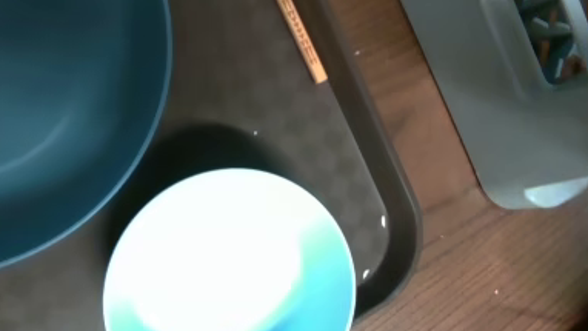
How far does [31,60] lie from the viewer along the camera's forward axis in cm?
24.6

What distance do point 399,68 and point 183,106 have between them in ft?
0.45

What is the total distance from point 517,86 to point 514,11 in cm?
3.8

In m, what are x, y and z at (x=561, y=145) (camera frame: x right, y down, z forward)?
(0.137, -0.010, 0.263)

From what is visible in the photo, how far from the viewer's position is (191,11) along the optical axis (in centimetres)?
27.4

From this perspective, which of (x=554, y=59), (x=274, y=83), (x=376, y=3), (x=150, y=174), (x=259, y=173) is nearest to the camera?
(x=259, y=173)

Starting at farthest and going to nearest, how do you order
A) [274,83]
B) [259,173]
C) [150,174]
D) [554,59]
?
[554,59] → [274,83] → [150,174] → [259,173]

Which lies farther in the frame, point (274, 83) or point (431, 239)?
point (431, 239)

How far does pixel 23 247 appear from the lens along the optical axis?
0.20 metres

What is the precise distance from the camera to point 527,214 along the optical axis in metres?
0.34

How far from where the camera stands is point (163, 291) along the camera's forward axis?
0.848ft

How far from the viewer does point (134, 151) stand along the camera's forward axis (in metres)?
0.22

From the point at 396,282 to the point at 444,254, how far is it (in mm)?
46

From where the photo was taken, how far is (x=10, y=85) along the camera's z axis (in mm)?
243

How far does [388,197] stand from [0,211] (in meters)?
0.21

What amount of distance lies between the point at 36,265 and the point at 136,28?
0.13 metres

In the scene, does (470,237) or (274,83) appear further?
(470,237)

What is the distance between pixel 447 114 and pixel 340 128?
76 mm

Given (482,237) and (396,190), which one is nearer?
(396,190)

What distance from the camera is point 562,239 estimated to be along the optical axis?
352 mm

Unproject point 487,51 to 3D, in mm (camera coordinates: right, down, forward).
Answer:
(104, -61, 278)

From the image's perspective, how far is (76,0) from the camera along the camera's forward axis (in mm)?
250

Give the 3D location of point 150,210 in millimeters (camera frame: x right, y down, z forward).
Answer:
(-64, 20, 219)
